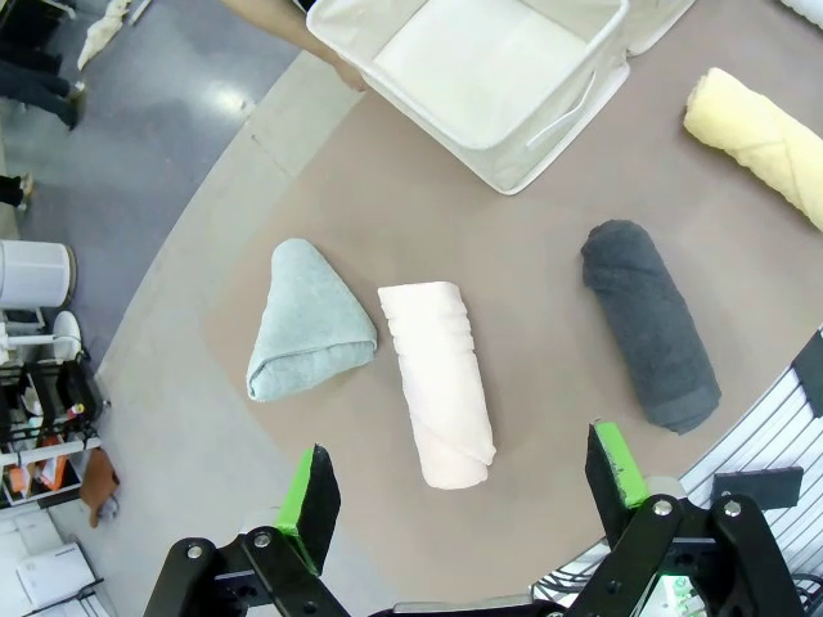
Seen from behind a backlit sign showing this photo, does the mint cone appear to the left or right of the yellow roll near [759, 129]?
right

If this image were rotated 180 degrees, on which side of the grey roll near [648, 320] would the mint cone be, right or left?
right

After mirroring the image top-to-bottom, is the yellow roll near [759, 129] on the left or right side?
right

Which way would a fan aimed from the grey roll near [648, 320] at the pink roll near [439, 383] push the air, left or right as seen by the camera?
left

